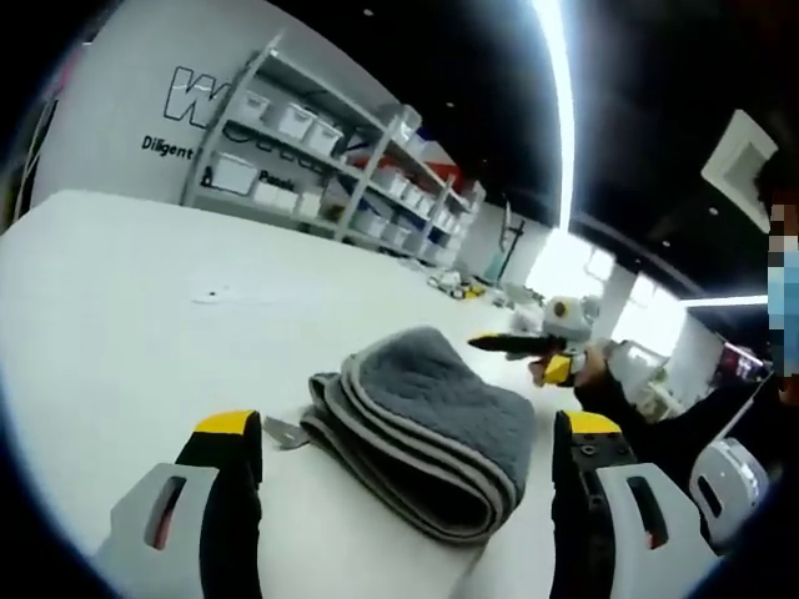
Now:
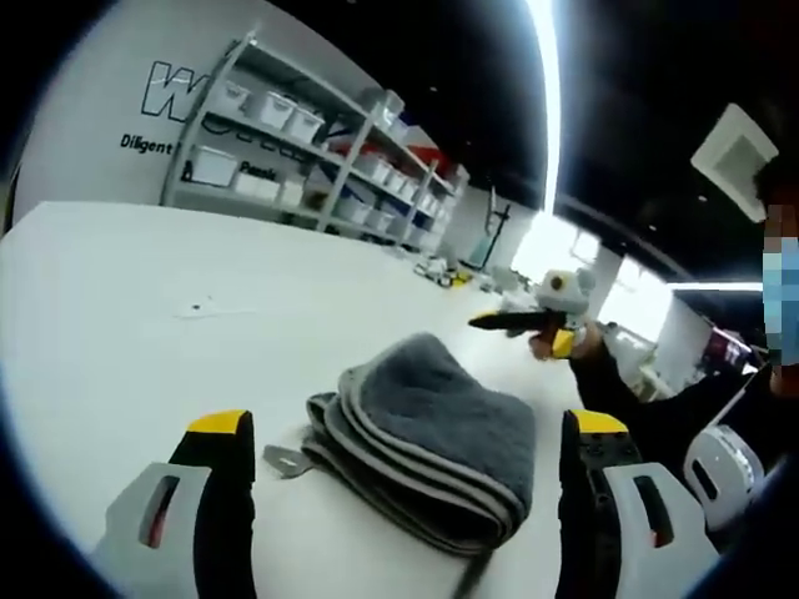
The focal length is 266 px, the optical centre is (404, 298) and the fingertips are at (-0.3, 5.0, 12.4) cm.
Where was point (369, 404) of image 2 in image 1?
[368, 382]
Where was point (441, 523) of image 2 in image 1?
[433, 506]
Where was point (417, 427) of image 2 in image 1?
[414, 407]
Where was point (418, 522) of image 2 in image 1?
[411, 505]
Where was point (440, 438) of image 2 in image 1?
[435, 417]
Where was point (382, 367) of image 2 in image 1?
[384, 352]
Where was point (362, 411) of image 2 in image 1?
[361, 387]
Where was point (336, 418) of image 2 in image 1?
[335, 393]
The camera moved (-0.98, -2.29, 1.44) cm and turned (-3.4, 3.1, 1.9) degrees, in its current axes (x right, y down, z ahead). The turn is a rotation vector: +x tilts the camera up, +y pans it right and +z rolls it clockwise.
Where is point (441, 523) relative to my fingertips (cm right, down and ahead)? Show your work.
Match in image 1: (433, 506)
Lens distortion: too large to triangulate
Depth ≈ 13.1 cm
Right of the camera ≈ 2.5 cm
Down from the camera ≈ 15.3 cm
Offset = (right, down, depth) − fingertips = (2.5, 15.3, 13.1) − (-0.3, 5.0, 12.4) = (2.8, 10.3, 0.7) cm
Between the fingers? no
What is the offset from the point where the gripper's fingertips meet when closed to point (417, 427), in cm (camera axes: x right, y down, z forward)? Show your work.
Match in image 1: (414, 407)
Lens distortion: too large to triangulate
Depth ≈ 16.9 cm
Right of the camera ≈ 0.9 cm
Down from the camera ≈ 8.9 cm
Offset = (right, down, depth) − fingertips = (0.9, 8.9, 16.9) − (-0.3, 5.0, 12.4) = (1.2, 3.9, 4.5) cm
Between the fingers? no
